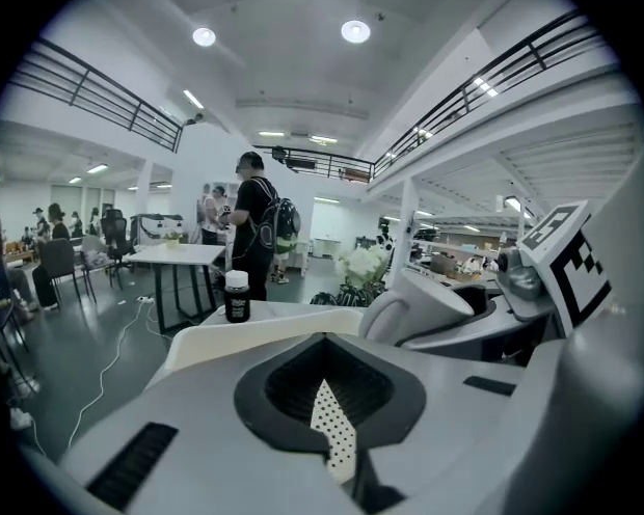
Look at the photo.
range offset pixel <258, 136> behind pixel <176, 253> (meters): 3.38
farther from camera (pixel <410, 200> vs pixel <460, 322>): pixel <410, 200>
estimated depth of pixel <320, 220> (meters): 5.33
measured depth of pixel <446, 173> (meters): 2.22
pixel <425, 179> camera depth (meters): 2.65
